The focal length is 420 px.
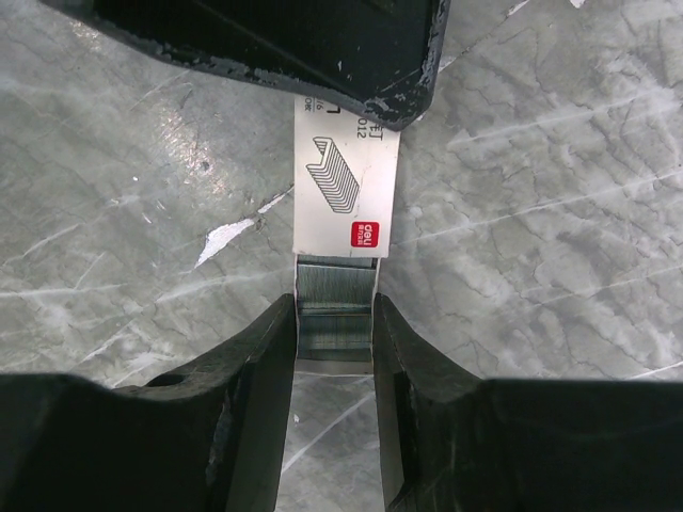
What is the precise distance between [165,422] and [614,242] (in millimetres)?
157

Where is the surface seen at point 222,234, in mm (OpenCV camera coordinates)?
(-44, -7, 146)

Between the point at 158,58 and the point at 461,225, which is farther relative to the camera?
the point at 461,225

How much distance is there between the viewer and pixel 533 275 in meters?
0.15

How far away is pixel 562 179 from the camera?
14.5cm

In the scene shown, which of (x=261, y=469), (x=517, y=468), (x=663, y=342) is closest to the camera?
(x=517, y=468)

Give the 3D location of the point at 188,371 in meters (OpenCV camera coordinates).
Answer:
(-0.032, 0.023, 0.082)

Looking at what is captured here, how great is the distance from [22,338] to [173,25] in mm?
146

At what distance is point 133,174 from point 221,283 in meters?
0.05

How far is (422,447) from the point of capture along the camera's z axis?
0.174 ft

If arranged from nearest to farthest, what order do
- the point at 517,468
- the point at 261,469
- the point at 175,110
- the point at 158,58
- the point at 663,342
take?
the point at 517,468 < the point at 158,58 < the point at 261,469 < the point at 175,110 < the point at 663,342

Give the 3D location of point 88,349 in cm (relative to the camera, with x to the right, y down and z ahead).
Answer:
(-9.7, 3.5, 15.4)

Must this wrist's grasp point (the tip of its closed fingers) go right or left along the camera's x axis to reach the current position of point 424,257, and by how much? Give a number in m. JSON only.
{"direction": "right", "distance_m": 0.032}

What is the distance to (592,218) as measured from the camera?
0.15m

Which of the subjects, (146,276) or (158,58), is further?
(146,276)

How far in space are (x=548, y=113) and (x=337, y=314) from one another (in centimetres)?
9.9

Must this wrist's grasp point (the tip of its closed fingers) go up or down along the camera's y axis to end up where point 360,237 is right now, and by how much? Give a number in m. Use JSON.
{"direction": "up", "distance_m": 0.024}

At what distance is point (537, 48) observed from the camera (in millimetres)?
135

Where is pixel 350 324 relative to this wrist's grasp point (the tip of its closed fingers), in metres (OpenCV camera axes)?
(0.006, 0.007, 0.002)

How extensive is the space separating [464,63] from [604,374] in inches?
5.04

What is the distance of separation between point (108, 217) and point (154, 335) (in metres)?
0.04

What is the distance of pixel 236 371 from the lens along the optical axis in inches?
3.19

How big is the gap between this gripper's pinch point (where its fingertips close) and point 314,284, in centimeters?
1.1

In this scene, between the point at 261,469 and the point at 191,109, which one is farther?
the point at 191,109

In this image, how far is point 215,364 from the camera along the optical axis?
86 millimetres

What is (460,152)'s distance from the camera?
14.2 centimetres

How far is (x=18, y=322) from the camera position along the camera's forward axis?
0.15 metres
